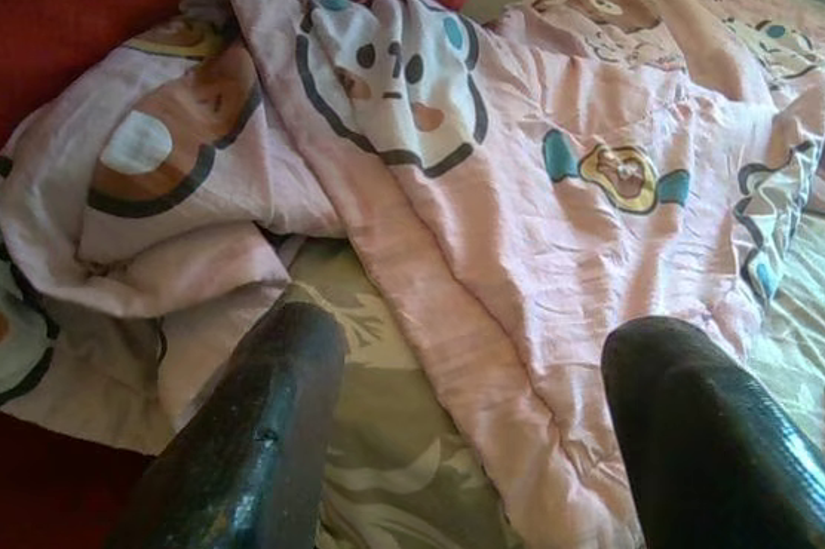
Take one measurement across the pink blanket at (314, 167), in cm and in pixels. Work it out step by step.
True size ≈ 53.1 cm
Opposite edges: (63, 95), (771, 300)
Size in the image = √((771 - 63)² + (300 - 95)²) = 737 px
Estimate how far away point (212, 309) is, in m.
0.374
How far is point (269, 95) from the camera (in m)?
0.415
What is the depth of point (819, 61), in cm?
93.4
